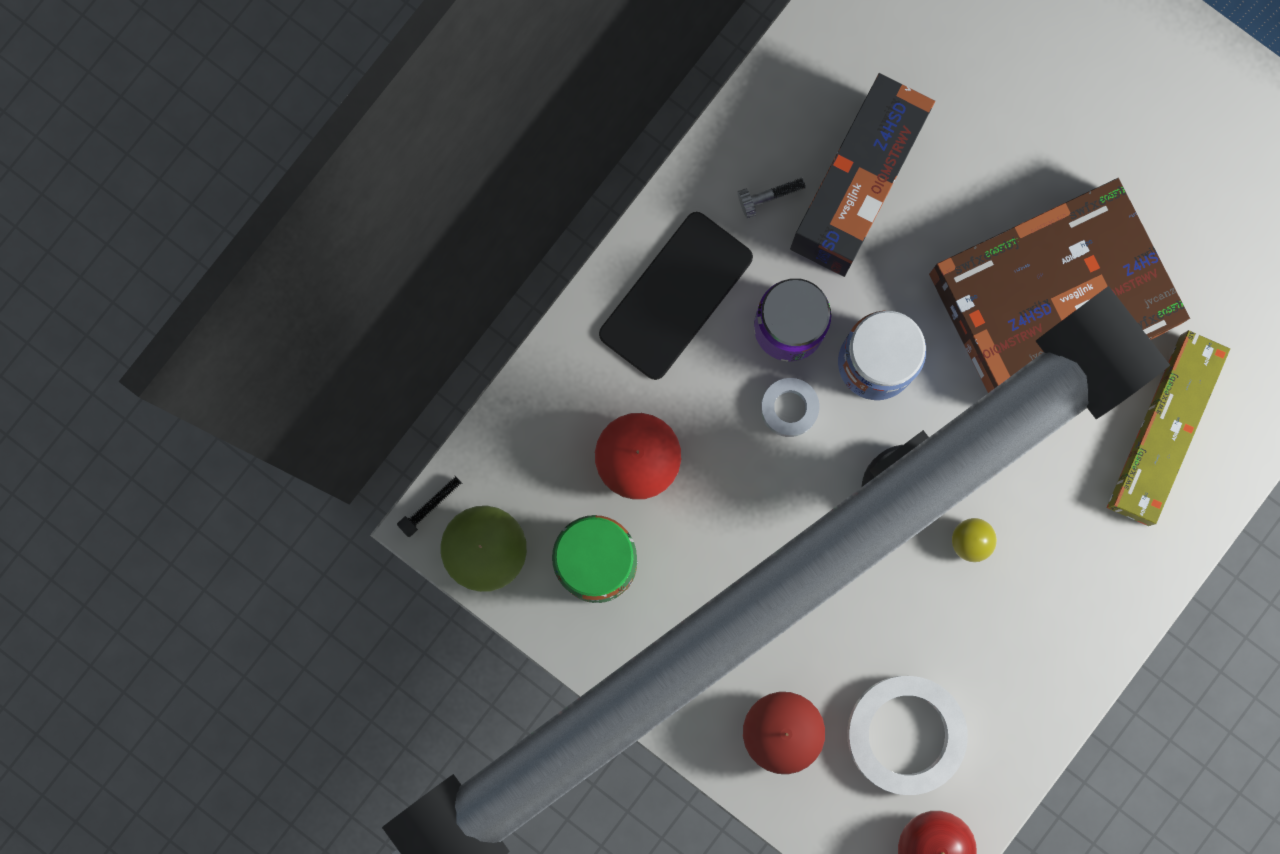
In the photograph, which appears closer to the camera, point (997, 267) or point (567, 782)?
point (567, 782)

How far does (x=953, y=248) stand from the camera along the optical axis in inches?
84.41

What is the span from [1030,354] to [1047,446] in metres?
0.105

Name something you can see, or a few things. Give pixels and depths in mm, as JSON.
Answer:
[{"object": "jar", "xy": [792, 319], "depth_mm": 2041}]

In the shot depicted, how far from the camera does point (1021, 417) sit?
1.463 m

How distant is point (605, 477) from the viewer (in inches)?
81.32

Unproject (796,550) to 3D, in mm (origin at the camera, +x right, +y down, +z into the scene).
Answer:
(107, 85, 1487)

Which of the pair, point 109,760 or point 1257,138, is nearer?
point 1257,138

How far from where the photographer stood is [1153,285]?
2.079 metres

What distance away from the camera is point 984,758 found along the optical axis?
209.2 cm

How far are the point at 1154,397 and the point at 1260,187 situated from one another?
23.8 cm

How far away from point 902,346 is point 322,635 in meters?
1.118

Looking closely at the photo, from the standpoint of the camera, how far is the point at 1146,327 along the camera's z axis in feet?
6.806

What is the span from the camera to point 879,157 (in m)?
2.064

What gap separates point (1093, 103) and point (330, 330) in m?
0.786

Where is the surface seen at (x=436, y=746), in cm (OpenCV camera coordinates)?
(-26.6, 41.8, 284.1)

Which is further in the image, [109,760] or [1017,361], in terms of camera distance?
[109,760]

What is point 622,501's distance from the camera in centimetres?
211.9
